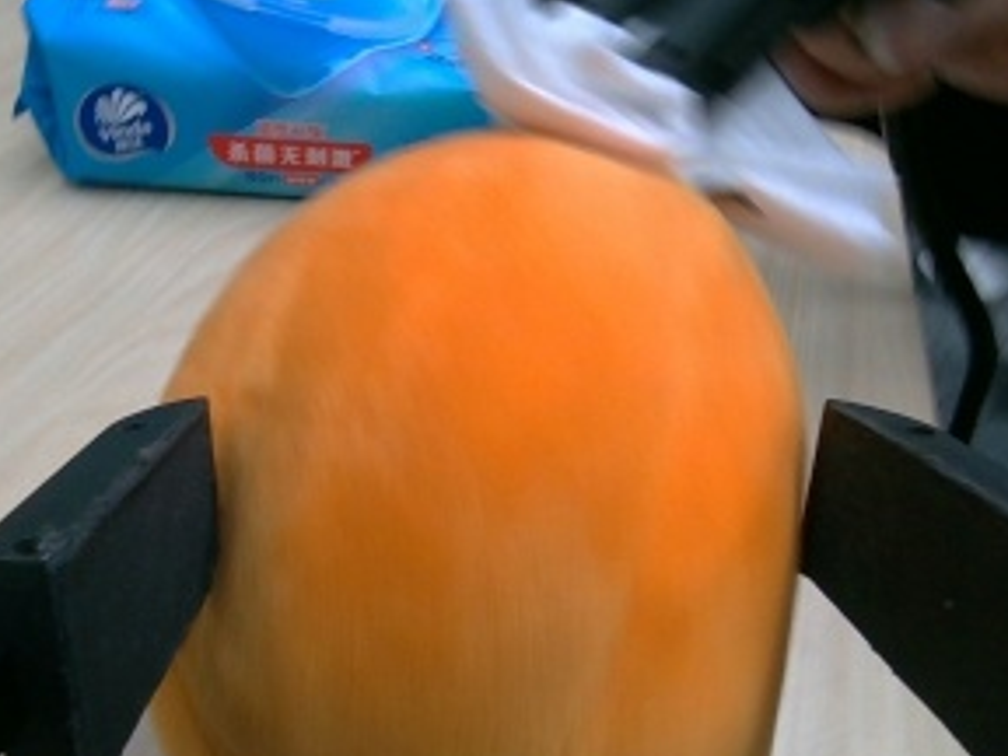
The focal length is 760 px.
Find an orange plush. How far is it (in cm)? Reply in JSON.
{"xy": [488, 362], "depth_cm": 8.5}
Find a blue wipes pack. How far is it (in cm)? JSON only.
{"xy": [225, 82], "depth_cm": 27.3}
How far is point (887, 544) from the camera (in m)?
0.085
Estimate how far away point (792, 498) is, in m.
0.095
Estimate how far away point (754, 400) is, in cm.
9.1
